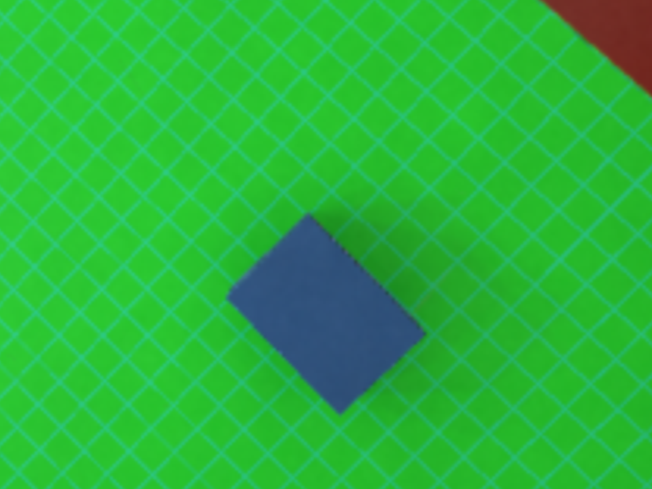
What's the range from the camera to the block seen at <324, 315>? Use centimeters. Roughly is fine.

27

how far is it pixel <54, 352> to the block seen at <324, 315>
Use centimeters. Roughly is fine.

11

what depth is pixel <387, 1> at
Use centimeters. Roughly is fine.

28

What's the camera depth reading for pixel <54, 352>? Use centimeters. Roughly is fine.

30

Checking: how far is pixel <490, 449> from my camera right now? Use centimeters. Roughly is fine.

31

How far into the scene is pixel <224, 421>, counting from the camera? Use centimeters. Roughly is fine.

30

What distance separates pixel <42, 130> from the camera? Use centimeters. Roughly is fine.

28

does pixel <431, 324> sit further than 20 cm away from the lens
(yes/no)

yes

